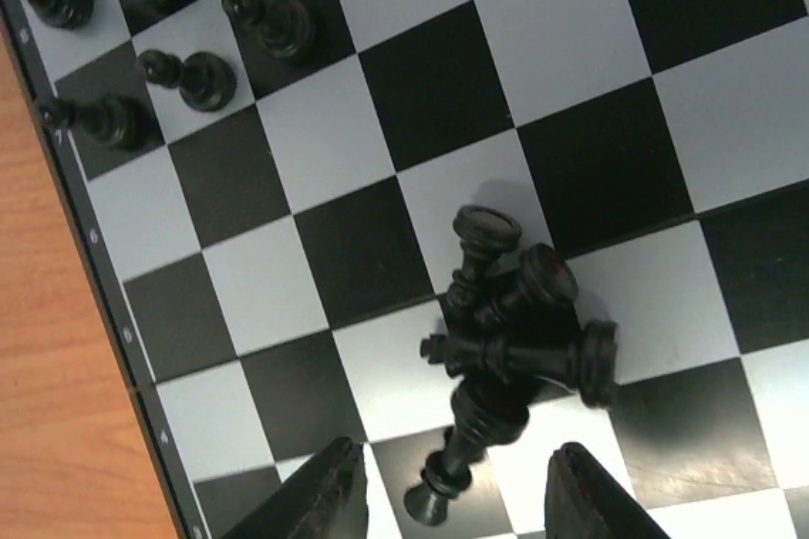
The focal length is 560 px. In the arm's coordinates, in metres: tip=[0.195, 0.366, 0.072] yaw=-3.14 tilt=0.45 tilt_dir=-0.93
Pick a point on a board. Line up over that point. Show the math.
Board: pixel (711, 121)
Where the gripper would land: (501, 403)
Gap right in the image ≈ 0.042 m
Gap up in the image ≈ 0.062 m
Image right, in the arm's axes = (cos(yaw), sin(yaw)) = (cos(-3.14), sin(-3.14)) = (-1.000, -0.002)
Image up, in the arm's axes = (-sin(yaw), cos(yaw)) = (0.002, -1.000)
Move = gap right * image right + gap up * image up = 0.042 * (-1.000, -0.002) + 0.062 * (0.002, -1.000) = (-0.042, -0.062) m
New position = tip + move = (0.195, 0.366) + (-0.042, -0.062) = (0.153, 0.304) m
Distance to move = sqrt((-0.042)^2 + (-0.062)^2) = 0.075 m
Already lined up (within 0.02 m)? 0.075 >= 0.02, so no
